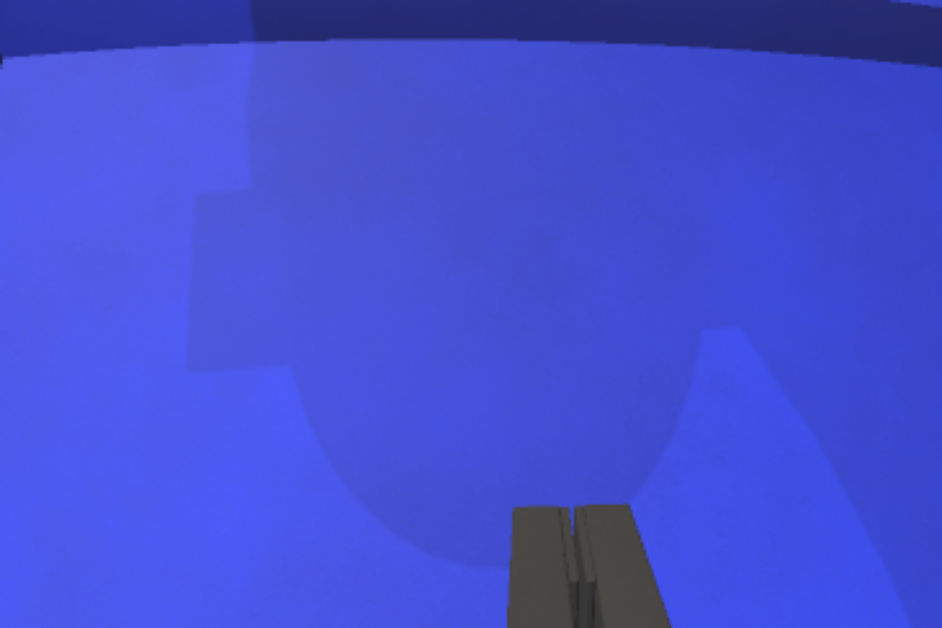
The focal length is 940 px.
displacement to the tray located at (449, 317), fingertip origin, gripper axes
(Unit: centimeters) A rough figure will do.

2 cm left, 2 cm up and 5 cm forward.

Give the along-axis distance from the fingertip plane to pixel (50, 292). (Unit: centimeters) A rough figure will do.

Close to 5 cm.

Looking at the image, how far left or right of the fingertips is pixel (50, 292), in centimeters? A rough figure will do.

About 10 cm left, I think.

